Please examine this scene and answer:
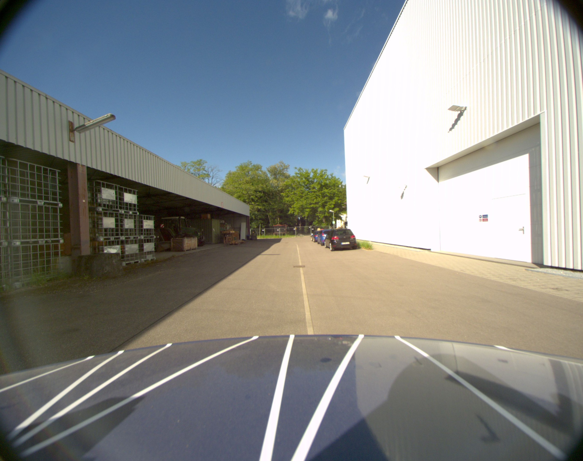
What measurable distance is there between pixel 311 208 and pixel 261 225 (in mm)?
11392

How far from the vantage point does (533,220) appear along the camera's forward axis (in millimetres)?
6483

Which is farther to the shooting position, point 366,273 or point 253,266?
point 253,266

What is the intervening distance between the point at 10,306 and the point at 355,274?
9097 mm

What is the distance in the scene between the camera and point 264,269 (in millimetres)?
8893

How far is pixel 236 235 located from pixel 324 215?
65.0 ft

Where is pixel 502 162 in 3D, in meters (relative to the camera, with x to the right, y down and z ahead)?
(7.58, -2.53, 7.41)

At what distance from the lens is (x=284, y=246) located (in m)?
20.3

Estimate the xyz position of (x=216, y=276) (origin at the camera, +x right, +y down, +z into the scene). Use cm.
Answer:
(-280, 159, 754)

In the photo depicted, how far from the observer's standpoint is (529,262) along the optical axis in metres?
6.65

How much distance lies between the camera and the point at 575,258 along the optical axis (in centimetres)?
504

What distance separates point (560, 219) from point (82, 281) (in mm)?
13928

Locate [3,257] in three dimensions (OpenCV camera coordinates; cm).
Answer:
(-873, 74, 618)

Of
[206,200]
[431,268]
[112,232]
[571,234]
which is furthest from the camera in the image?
[206,200]

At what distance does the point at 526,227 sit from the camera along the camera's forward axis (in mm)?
6671

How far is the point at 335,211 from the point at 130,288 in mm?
38287

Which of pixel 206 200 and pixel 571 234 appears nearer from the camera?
pixel 571 234

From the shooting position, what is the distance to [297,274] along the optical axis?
7855 millimetres

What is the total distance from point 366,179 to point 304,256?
11.1m

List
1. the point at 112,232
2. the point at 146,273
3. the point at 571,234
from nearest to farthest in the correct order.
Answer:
the point at 571,234
the point at 146,273
the point at 112,232

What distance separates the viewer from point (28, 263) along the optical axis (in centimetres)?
642

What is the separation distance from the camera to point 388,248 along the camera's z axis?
13.9m

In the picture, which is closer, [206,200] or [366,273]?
[366,273]
